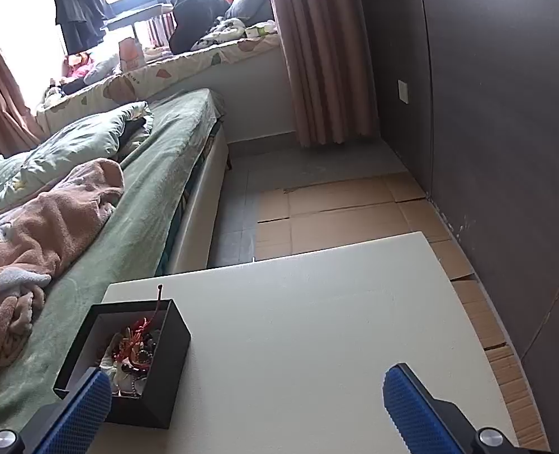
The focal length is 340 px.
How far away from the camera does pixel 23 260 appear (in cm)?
46.9

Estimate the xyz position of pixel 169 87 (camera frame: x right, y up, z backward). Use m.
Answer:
(-0.561, 0.756, -1.661)

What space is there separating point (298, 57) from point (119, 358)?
5.016 feet

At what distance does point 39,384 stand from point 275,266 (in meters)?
0.34

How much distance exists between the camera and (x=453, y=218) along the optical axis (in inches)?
41.93

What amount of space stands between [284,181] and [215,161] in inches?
13.77

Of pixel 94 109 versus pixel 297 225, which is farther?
pixel 94 109

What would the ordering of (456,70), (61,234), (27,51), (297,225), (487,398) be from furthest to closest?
(27,51) > (297,225) > (456,70) > (61,234) > (487,398)

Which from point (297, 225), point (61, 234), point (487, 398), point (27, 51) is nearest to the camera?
point (487, 398)

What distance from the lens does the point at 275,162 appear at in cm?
177.4

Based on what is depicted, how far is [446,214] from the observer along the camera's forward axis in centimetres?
112.2

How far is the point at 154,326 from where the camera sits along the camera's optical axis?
1.092 ft

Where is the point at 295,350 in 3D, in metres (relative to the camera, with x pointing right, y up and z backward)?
(0.017, -0.120, -0.318)

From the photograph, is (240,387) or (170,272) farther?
(170,272)

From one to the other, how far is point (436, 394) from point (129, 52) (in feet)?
6.66

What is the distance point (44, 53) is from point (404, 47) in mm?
2352

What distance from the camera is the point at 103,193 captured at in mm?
648

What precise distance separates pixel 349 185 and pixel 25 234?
1.24 meters

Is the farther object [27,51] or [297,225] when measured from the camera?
[27,51]

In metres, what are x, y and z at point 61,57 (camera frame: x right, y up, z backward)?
(-1.631, 1.398, -2.043)

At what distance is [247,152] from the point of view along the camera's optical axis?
74.52 inches

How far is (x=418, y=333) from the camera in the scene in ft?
1.00

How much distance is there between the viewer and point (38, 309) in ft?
1.40
